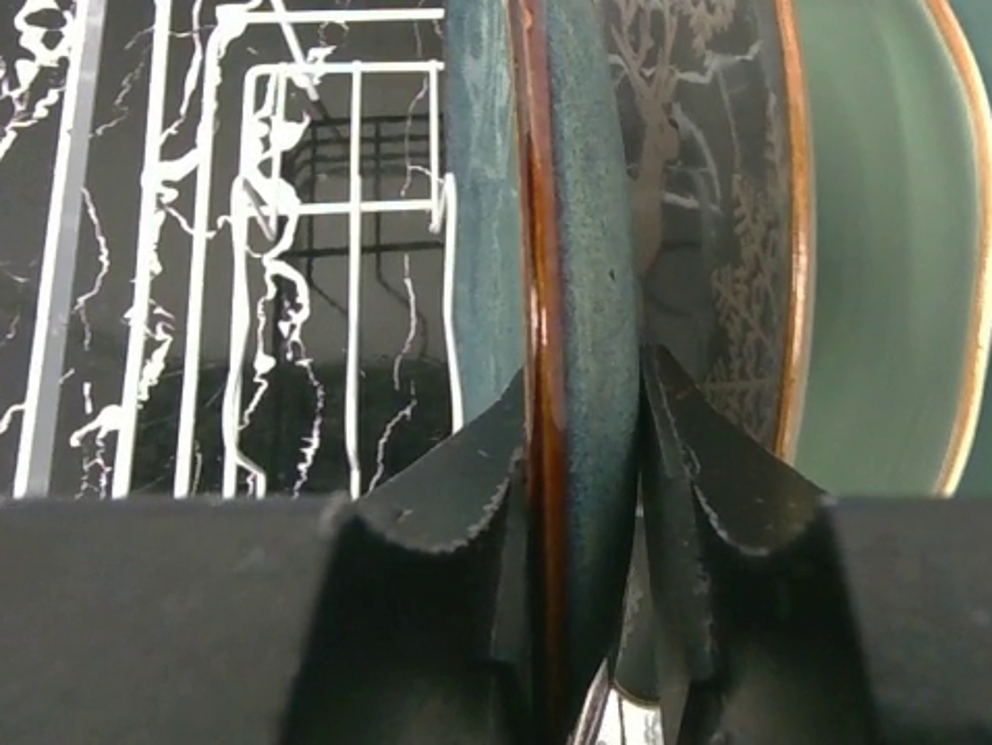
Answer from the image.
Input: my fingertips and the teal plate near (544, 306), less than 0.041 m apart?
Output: no
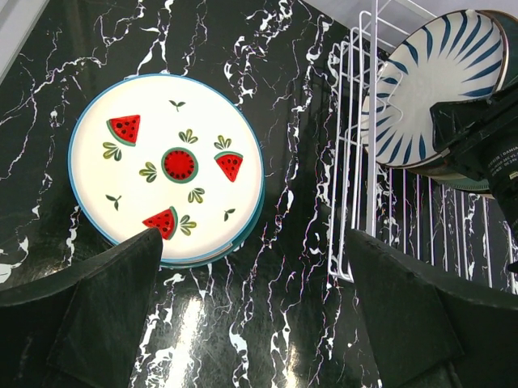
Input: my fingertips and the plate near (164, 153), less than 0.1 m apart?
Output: no
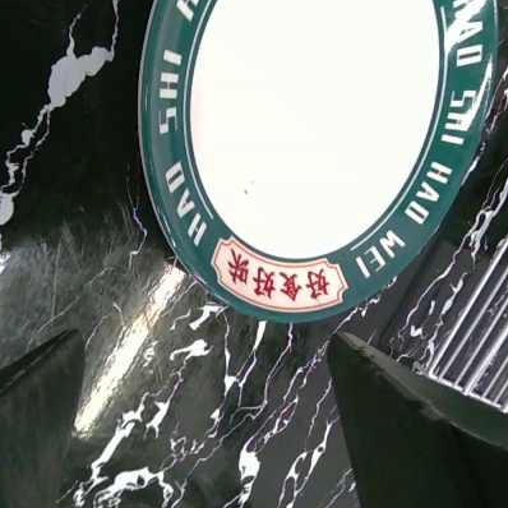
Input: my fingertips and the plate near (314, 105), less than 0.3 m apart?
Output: yes
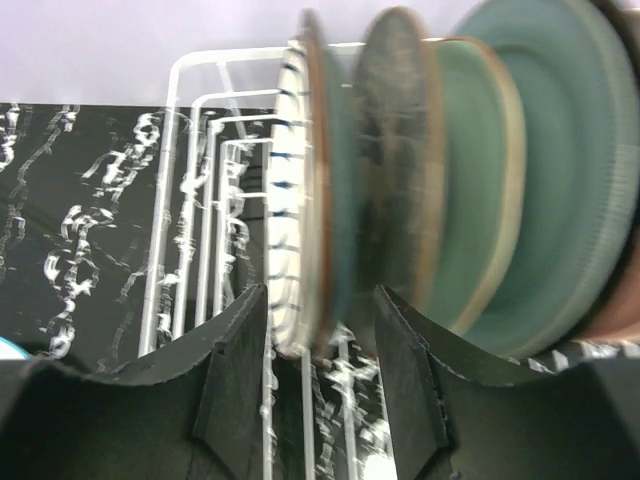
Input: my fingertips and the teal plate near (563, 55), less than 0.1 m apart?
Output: no
